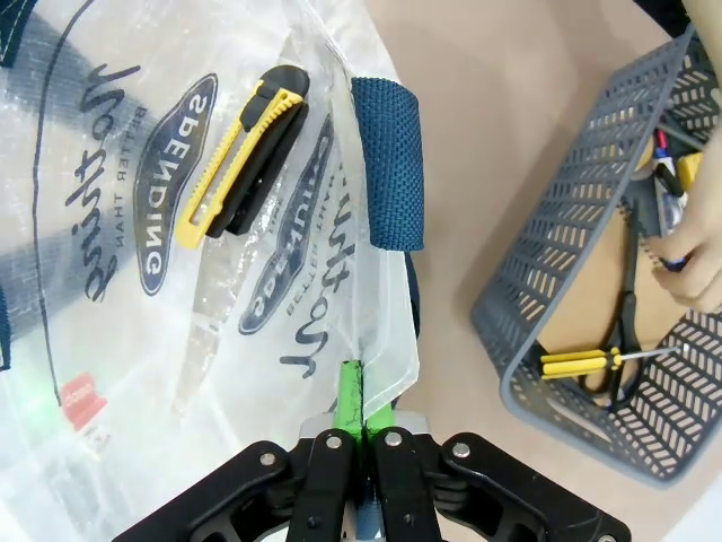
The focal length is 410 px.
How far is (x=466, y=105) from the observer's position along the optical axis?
0.904ft

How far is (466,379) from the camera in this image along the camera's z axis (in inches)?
12.71

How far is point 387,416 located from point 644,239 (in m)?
0.291

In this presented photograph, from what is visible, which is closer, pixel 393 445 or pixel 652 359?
pixel 393 445

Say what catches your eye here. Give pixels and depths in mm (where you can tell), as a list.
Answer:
- navy strap handle (389, 164): 130 mm
- yellow-and-black utility knife (243, 153)
- yellow-handled screwdriver (581, 361): 288 mm

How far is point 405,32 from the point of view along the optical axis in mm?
264

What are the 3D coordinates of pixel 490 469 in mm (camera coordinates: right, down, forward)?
(31, 46, 88)

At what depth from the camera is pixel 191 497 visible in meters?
0.079

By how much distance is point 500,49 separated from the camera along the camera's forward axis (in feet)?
0.868

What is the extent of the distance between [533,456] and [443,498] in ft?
0.981

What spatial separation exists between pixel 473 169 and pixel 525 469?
0.791 feet

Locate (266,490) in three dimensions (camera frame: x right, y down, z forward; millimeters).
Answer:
(-23, 51, 88)

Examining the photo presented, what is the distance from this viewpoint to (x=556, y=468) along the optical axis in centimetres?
34.1

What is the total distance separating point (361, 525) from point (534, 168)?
0.275 meters

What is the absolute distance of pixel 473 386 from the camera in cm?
32.4

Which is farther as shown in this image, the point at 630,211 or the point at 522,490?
the point at 630,211

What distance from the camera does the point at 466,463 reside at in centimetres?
9.1

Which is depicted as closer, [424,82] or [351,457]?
[351,457]
